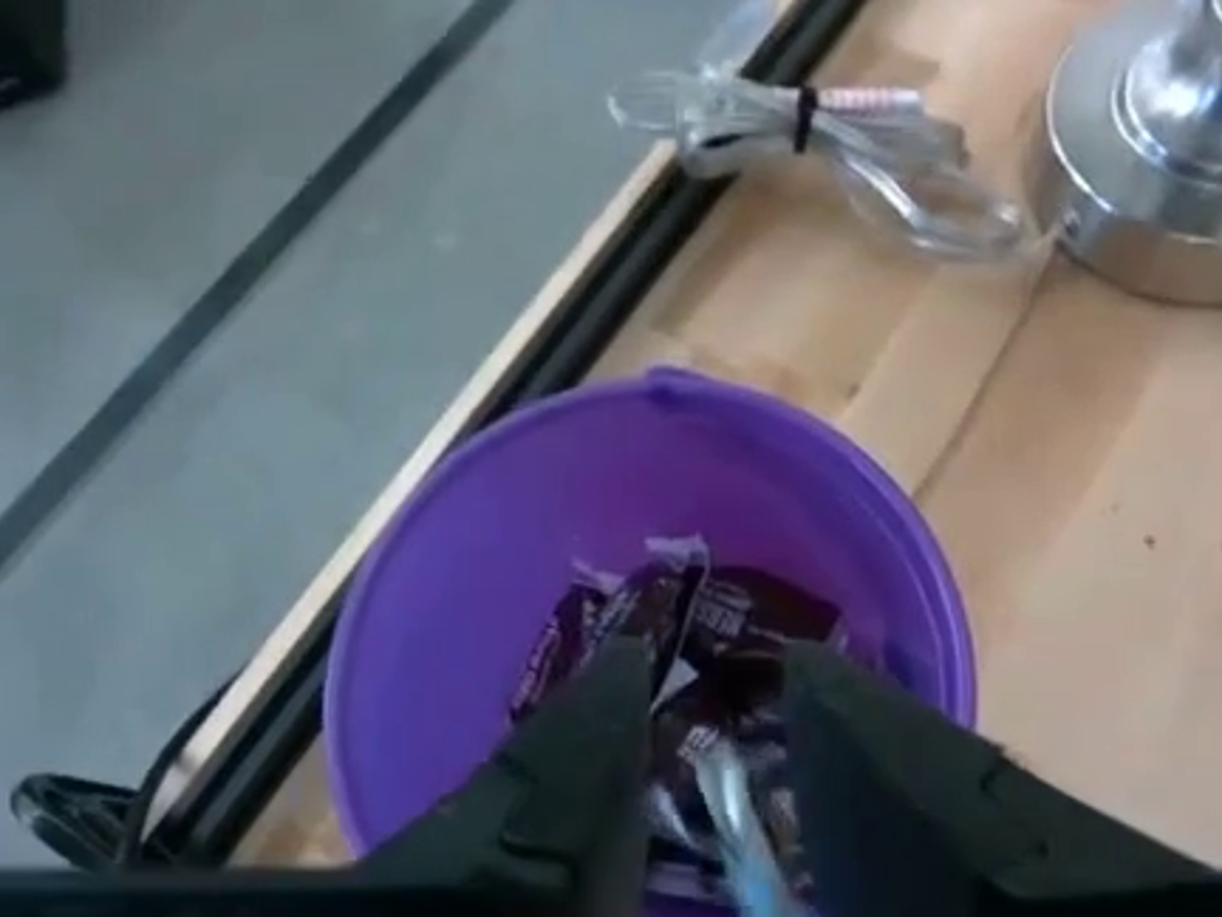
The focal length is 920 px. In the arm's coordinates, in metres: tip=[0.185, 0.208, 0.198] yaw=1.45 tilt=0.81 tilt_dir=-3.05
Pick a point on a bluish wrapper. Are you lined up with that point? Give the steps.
Bluish wrapper: pixel (736, 830)
Going straight down, the gripper lands at: (808, 842)
Gap right in the picture ≈ -0.016 m
Gap up in the picture ≈ -0.002 m
Picture right, in the arm's axes = (cos(yaw), sin(yaw)) = (cos(1.45), sin(1.45)) = (0.121, 0.993)
Picture up, in the arm's axes = (-sin(yaw), cos(yaw)) = (-0.993, 0.121)
Move = gap right * picture right + gap up * picture up = -0.016 * (0.121, 0.993) + (-0.002) * (-0.993, 0.121) = (0.000, -0.016) m
Goal = tip + move = (0.185, 0.208) + (0.000, -0.016) = (0.185, 0.192) m
Distance to move = sqrt(0.000^2 + (-0.016)^2) = 0.016 m
Lined up (within 0.02 m)? 0.016 < 0.02, so yes
